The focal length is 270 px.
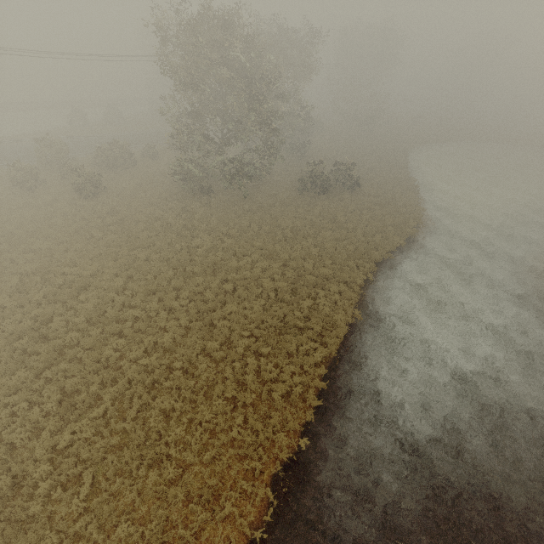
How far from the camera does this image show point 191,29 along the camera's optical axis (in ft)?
60.8

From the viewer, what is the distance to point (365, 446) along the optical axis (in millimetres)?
11258

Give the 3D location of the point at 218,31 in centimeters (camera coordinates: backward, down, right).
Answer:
(-1995, -1761, -396)

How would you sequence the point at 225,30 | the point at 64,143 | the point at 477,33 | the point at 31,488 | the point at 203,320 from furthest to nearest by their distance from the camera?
the point at 477,33
the point at 64,143
the point at 225,30
the point at 203,320
the point at 31,488

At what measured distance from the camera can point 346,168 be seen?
2933 cm

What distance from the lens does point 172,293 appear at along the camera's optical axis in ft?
54.5

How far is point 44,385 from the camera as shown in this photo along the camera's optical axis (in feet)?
39.6

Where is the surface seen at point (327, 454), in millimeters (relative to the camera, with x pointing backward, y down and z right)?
(-10930, 7326, 2237)

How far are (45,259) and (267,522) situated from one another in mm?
20278

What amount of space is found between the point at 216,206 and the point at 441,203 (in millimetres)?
25574

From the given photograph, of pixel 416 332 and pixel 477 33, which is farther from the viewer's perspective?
pixel 477 33

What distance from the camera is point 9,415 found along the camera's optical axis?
37.1ft

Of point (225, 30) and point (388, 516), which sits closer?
point (388, 516)

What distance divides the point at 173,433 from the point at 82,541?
146 inches

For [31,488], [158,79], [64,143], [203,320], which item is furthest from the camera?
[158,79]

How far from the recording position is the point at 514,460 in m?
11.2

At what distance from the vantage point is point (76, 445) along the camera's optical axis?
10383mm

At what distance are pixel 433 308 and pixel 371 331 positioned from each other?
5.42 metres

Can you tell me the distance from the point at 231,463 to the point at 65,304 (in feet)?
43.6

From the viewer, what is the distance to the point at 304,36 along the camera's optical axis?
2939 cm

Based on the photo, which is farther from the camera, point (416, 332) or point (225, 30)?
point (225, 30)

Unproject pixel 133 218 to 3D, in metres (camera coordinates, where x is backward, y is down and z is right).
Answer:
(-23.44, -4.58, -11.98)
